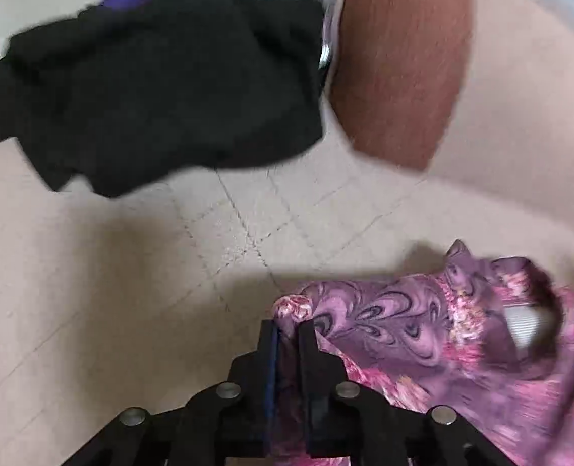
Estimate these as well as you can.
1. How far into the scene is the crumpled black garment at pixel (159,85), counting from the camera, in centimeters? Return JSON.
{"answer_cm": 16}
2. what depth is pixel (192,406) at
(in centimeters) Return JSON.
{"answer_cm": 7}
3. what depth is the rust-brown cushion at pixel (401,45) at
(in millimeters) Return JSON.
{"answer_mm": 207}
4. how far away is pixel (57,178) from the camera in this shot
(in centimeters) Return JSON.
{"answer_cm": 18}
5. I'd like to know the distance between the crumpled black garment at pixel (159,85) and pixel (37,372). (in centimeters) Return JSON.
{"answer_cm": 19}
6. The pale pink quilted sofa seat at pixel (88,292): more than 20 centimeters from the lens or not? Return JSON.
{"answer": false}
